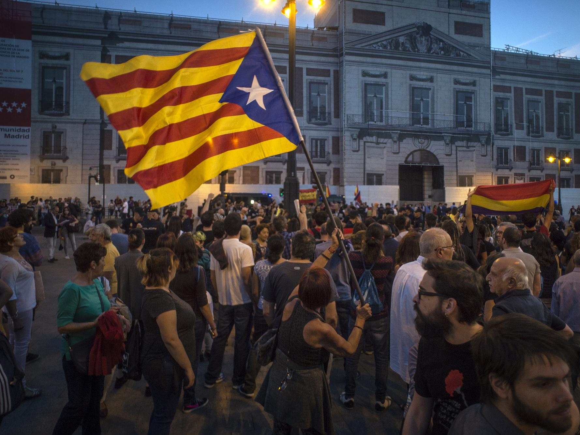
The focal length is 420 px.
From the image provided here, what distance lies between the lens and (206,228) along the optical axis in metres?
7.44

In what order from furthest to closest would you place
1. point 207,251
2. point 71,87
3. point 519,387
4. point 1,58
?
point 71,87 → point 1,58 → point 207,251 → point 519,387

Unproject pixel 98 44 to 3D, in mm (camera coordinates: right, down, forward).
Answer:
(-14606, -13213, 32701)

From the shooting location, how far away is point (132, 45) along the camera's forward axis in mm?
33270

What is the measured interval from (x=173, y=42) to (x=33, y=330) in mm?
31510

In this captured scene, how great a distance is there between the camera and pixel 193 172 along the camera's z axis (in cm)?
386

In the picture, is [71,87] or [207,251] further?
[71,87]

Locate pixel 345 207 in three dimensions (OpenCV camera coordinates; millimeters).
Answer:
(3104, -541, 23730)

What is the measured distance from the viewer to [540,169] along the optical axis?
39171mm

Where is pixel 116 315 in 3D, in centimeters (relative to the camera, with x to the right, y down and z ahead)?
(-137, 77, 338)

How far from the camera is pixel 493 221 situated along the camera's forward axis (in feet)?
48.8

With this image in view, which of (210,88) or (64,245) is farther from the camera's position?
(64,245)

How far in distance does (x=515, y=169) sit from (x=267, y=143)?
135 ft

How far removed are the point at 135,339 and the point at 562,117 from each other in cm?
4687

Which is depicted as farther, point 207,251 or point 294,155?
point 294,155

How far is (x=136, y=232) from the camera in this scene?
4938 mm

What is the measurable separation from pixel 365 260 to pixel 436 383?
264 centimetres

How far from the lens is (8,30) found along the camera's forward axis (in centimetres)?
2770

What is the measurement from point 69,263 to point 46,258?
6.08 feet

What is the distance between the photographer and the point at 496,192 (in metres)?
8.00

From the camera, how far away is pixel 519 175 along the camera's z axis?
1533 inches

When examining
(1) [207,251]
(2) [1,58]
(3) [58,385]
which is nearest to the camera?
(3) [58,385]

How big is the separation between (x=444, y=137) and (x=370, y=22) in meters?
11.6
